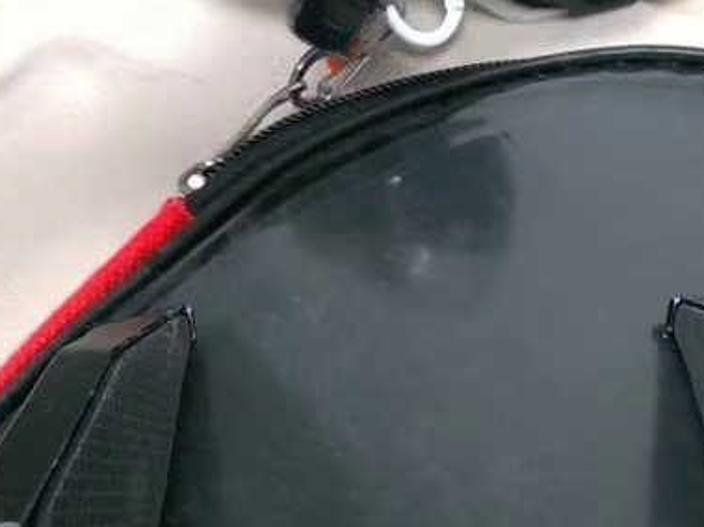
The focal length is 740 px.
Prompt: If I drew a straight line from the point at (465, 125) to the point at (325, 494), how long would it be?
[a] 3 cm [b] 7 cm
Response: b

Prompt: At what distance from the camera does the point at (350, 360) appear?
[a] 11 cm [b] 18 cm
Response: a

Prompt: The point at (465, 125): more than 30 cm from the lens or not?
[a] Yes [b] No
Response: b

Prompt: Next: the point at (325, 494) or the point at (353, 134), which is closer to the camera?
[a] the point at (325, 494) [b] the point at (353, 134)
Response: a

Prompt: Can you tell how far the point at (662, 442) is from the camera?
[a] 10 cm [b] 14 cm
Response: a

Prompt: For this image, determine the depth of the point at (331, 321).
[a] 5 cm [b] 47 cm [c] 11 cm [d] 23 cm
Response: c

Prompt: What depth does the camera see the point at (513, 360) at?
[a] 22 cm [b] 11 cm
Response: b

